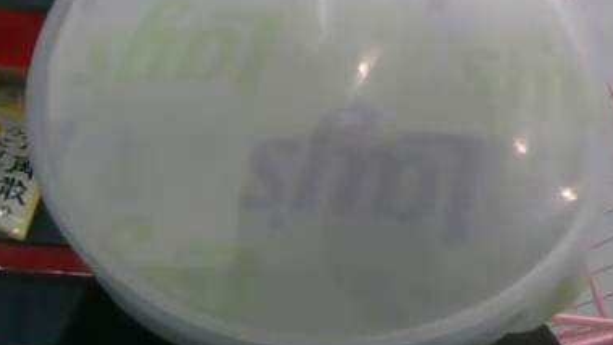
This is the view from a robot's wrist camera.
- If I'm looking through this camera, how far away is pixel x=49, y=326?
- 97.6 cm.
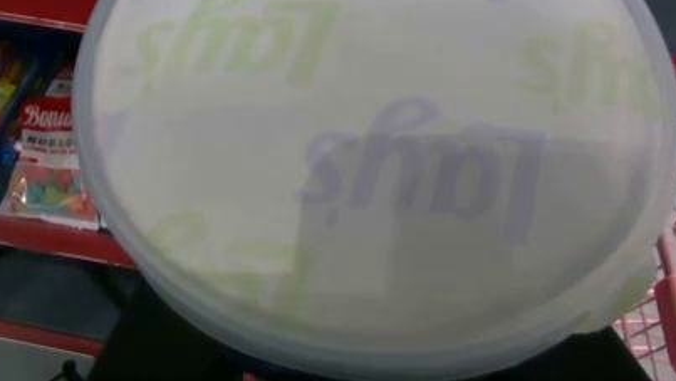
- If I'm looking through this camera, how far away is pixel x=51, y=239?
- 65.8 cm.
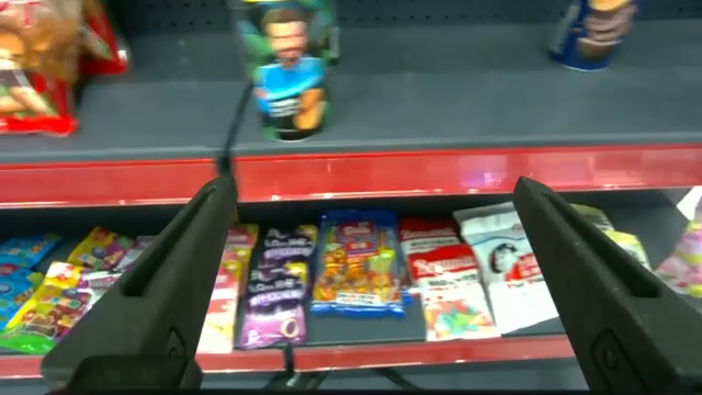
- If I'm looking through this camera, how far away is the shelf located at x=440, y=170?
- 31.3 cm.
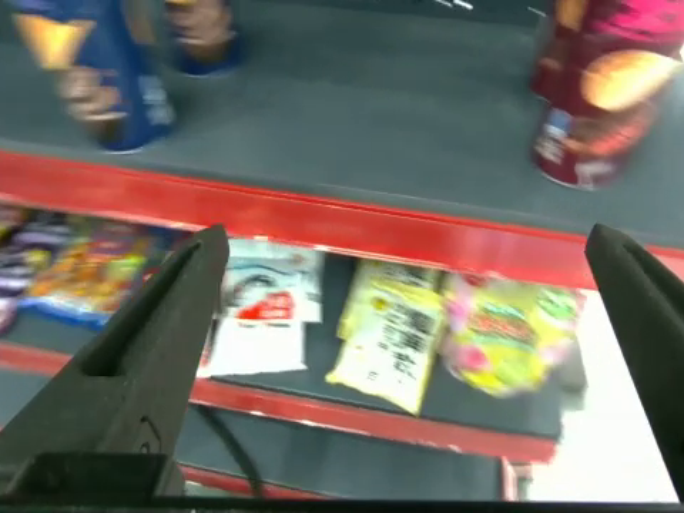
- If I'm looking through this camera, how far away is the maroon cans located at x=606, y=100?
- 27.8 cm.
